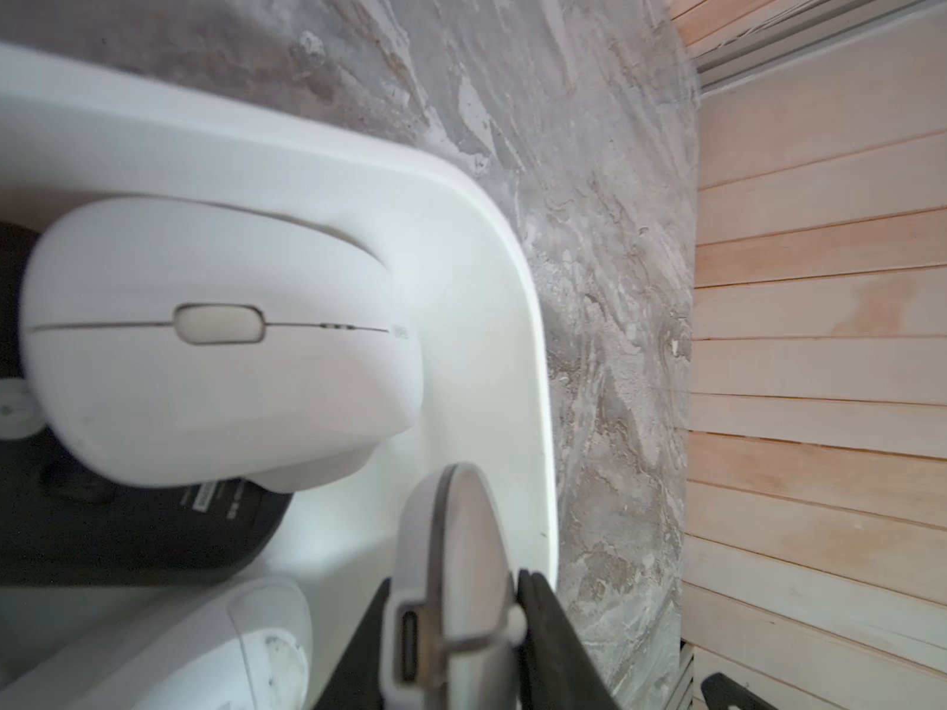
**Question:** The white mouse width in millimetres? No need to be exact. Digits only.
**Answer:** 54

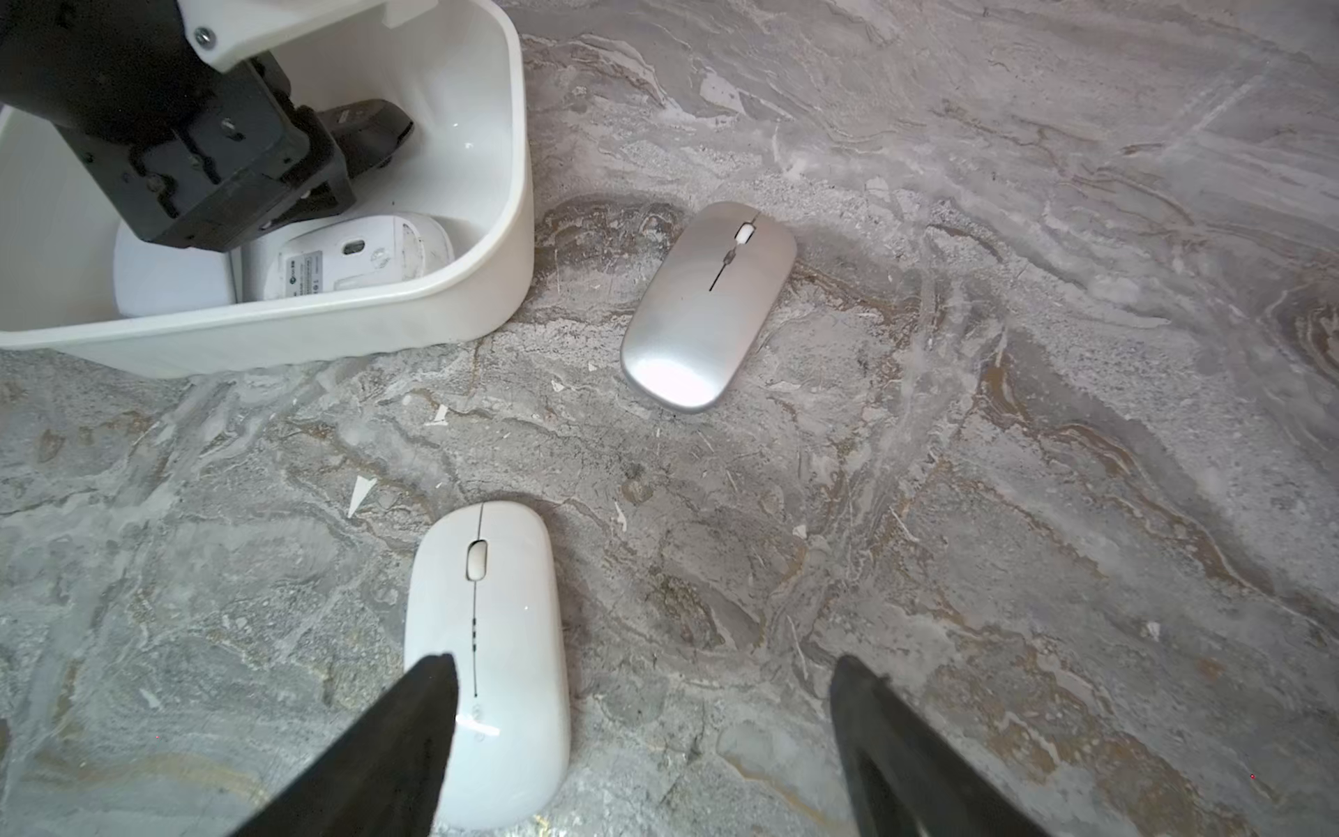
**Question:** The mouse at (713, 289) width in millimetres? No need to be exact. Digits only.
**Answer:** 56

